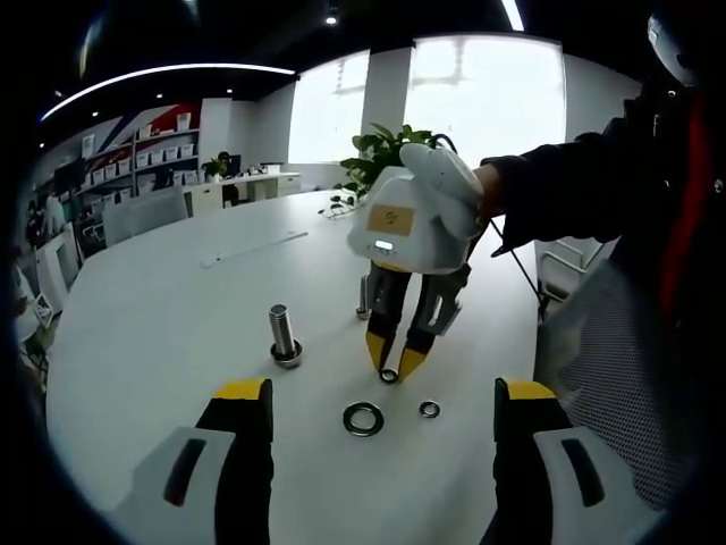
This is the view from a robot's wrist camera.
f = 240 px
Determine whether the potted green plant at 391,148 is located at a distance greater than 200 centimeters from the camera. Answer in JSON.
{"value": false}

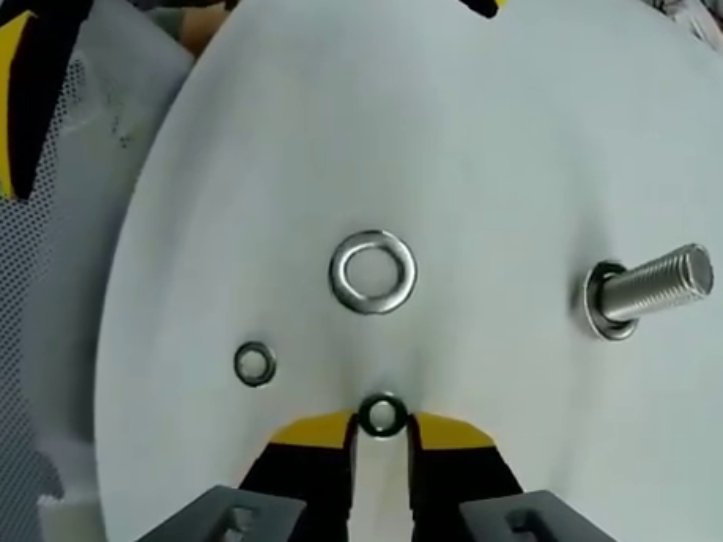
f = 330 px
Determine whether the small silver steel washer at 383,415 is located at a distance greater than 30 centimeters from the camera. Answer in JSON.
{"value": false}

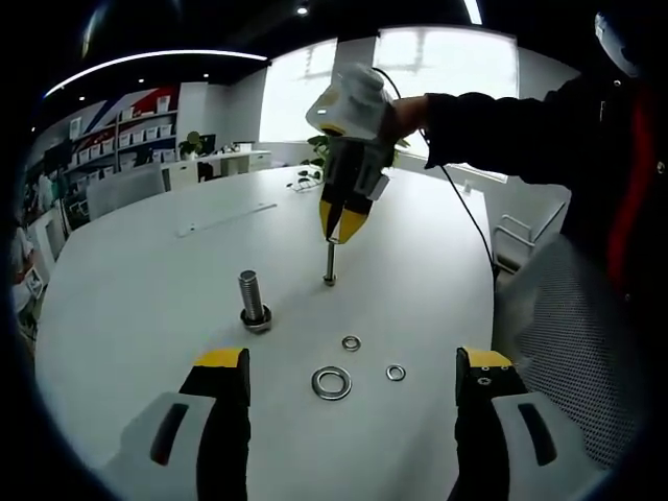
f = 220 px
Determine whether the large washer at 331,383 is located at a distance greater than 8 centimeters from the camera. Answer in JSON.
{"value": true}

